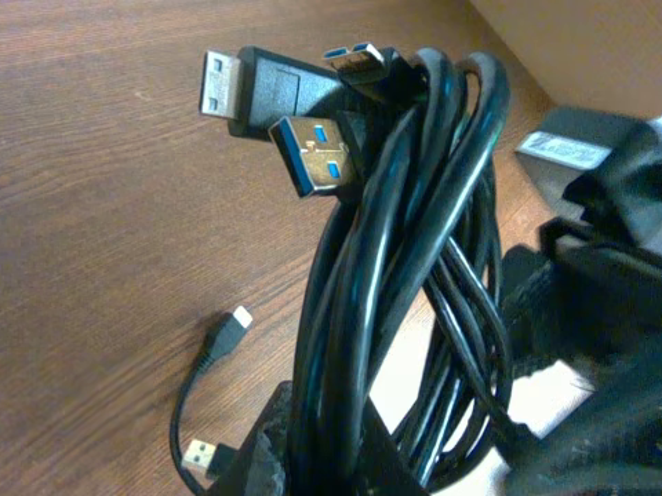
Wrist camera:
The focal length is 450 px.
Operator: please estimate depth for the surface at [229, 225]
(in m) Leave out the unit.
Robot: 0.364
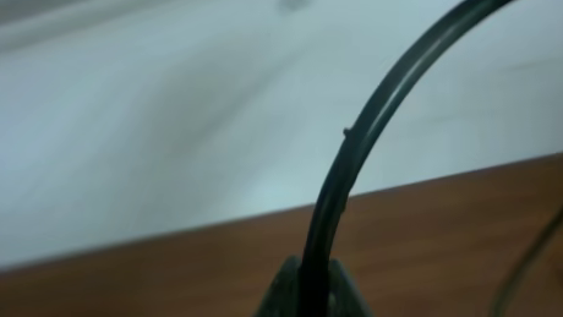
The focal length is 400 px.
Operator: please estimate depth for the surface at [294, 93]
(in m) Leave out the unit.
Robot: 0.402
